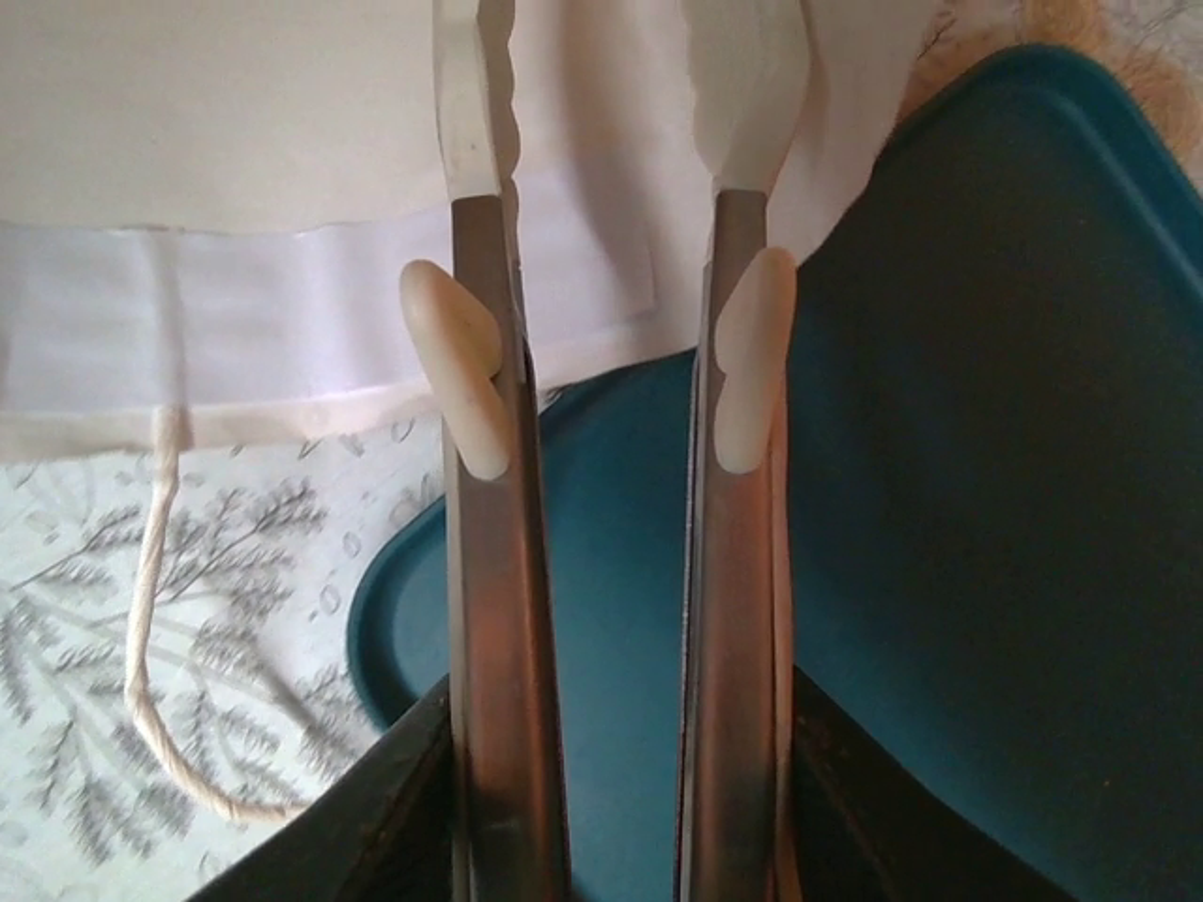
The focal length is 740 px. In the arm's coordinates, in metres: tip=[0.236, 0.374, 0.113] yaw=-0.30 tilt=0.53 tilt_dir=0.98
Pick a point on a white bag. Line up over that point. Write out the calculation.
White bag: pixel (284, 226)
Going straight down, the gripper lands at: (619, 702)
Error right in the image ≈ -0.068 m
Error up in the image ≈ 0.095 m
Image right, in the arm's axes = (cos(yaw), sin(yaw)) = (cos(-0.30), sin(-0.30)) = (0.955, -0.296)
Image up, in the arm's axes = (-sin(yaw), cos(yaw)) = (0.296, 0.955)
Move = error right × image right + error up × image up = -0.068 × (0.955, -0.296) + 0.095 × (0.296, 0.955) = (-0.037, 0.111) m
New position = tip + move = (0.236, 0.374) + (-0.037, 0.111) = (0.199, 0.485) m
Length of the move = √((-0.037)² + 0.111²) = 0.117 m
Lined up to begin with (within 0.02 m)? 0.117 ≥ 0.02, so no
